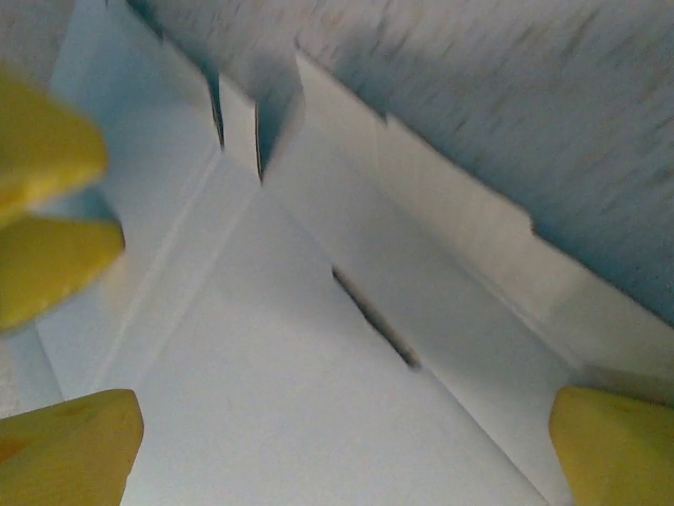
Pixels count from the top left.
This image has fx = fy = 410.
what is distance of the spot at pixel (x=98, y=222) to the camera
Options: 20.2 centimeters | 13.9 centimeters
20.2 centimeters
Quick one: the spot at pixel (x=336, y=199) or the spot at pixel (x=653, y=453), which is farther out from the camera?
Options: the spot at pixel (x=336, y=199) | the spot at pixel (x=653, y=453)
the spot at pixel (x=336, y=199)
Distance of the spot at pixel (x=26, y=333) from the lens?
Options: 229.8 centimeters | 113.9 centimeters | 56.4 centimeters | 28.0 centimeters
28.0 centimeters
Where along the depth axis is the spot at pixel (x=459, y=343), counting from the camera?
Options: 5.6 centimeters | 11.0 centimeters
11.0 centimeters
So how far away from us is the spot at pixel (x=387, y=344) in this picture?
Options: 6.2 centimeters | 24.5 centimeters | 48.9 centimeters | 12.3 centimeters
12.3 centimeters
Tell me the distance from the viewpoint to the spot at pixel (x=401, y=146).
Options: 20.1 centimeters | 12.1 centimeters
12.1 centimeters
